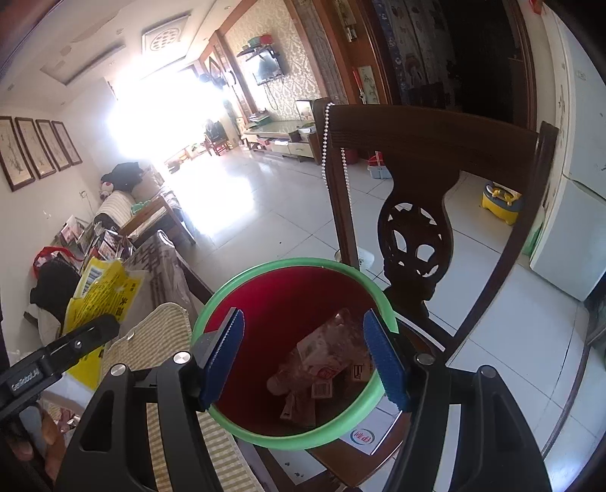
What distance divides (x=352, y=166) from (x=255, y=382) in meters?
2.162

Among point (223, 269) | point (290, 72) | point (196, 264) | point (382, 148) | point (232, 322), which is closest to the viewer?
point (232, 322)

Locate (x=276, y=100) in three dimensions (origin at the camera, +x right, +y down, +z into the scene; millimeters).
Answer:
(-373, -2185, 2745)

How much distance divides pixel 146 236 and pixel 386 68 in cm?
253.9

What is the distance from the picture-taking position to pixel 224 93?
3.680m

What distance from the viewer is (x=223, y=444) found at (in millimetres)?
201

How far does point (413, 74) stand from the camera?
5.070ft

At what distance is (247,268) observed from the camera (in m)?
1.589

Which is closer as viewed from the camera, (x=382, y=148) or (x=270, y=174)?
(x=382, y=148)

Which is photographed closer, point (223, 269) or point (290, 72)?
point (223, 269)

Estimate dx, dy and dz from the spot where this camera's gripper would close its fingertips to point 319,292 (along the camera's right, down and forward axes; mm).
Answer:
(22, 18, 205)

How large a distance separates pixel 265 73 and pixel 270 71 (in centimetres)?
14.8

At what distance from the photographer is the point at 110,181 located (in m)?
2.307

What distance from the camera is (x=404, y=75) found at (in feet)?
4.795

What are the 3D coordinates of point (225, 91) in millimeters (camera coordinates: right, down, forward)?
(-1545, -3246, 3592)

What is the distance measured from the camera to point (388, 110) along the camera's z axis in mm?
299

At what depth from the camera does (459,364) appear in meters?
0.752

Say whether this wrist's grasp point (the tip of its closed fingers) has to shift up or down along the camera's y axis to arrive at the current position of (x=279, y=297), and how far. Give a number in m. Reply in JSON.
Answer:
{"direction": "down", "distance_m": 0.028}

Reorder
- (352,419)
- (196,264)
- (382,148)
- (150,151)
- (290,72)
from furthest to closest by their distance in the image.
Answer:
(150,151), (290,72), (196,264), (382,148), (352,419)

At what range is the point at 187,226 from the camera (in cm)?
232.6

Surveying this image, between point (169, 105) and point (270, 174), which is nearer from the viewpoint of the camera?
point (270, 174)

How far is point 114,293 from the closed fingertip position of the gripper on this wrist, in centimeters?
15.1

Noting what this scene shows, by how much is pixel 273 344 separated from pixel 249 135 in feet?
12.127

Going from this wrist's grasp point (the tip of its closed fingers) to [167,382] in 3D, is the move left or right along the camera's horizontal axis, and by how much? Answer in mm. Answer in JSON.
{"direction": "left", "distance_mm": 45}

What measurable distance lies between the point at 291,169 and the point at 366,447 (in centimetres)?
259.5

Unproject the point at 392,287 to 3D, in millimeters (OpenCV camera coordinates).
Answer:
(203, 75, 503)

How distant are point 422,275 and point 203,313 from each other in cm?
39.8
